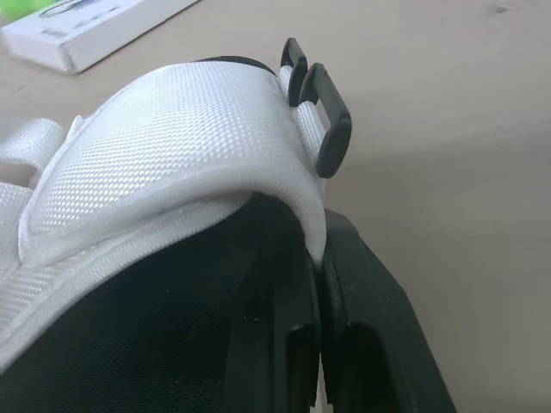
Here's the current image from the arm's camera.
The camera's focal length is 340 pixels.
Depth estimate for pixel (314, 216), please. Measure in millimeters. Pixel (314, 216) sits about 69 mm away.
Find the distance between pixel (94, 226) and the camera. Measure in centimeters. Somewhere near 7.0 cm.
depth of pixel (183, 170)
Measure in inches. Somewhere near 2.7 in.
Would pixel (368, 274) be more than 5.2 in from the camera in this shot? No
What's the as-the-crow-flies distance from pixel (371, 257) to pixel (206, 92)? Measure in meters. Best guess: 0.060 m.
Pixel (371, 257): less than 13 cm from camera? Yes
